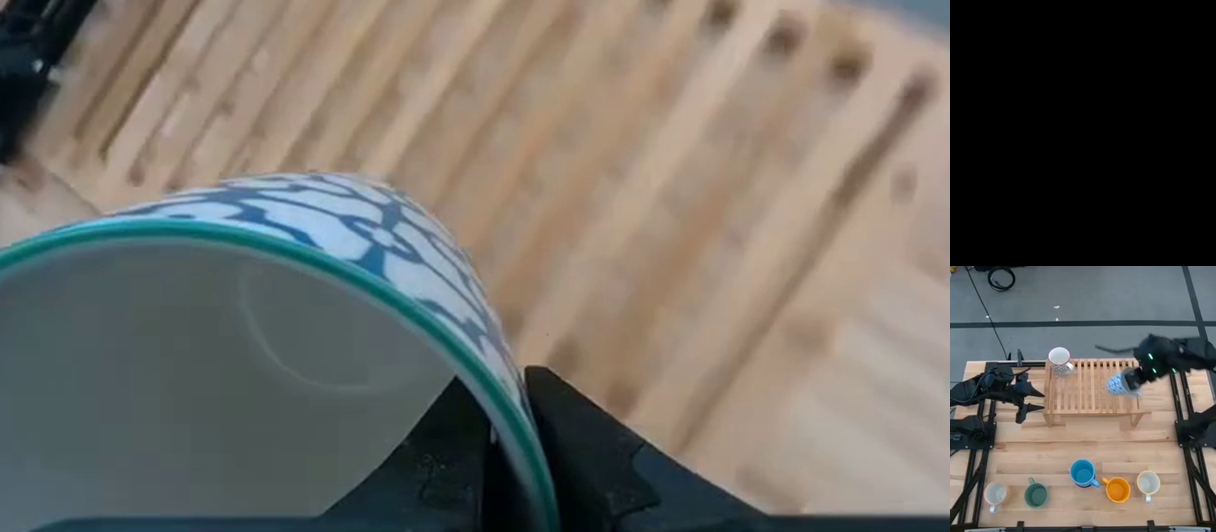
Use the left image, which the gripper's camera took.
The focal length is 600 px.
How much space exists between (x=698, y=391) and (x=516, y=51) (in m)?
0.277

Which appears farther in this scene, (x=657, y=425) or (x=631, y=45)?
(x=631, y=45)

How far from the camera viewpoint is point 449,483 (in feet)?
0.208

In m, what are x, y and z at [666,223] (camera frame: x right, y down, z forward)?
(0.128, -0.028, 0.409)

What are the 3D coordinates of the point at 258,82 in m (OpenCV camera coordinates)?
(-0.186, -0.159, 0.515)

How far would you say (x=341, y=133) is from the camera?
485mm

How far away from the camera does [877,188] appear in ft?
1.252

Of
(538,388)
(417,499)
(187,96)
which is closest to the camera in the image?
(417,499)

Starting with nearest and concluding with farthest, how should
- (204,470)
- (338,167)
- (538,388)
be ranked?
(538,388)
(204,470)
(338,167)

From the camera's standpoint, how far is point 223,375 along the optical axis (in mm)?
136

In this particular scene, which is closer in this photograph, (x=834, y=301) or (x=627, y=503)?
(x=627, y=503)

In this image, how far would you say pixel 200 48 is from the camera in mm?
539

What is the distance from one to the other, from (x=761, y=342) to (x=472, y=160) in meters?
0.233

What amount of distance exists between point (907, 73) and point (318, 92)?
1.359 feet

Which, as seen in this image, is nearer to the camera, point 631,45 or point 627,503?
point 627,503

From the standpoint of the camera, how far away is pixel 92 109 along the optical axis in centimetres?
56.2

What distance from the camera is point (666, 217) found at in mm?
410

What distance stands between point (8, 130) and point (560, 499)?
27.32 inches

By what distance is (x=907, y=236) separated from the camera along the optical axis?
1.227 ft

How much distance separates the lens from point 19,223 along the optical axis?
562mm

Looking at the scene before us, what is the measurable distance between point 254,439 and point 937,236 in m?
0.410

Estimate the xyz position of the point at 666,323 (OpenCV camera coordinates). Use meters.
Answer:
(0.126, 0.038, 0.400)

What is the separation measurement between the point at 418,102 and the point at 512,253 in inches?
5.66
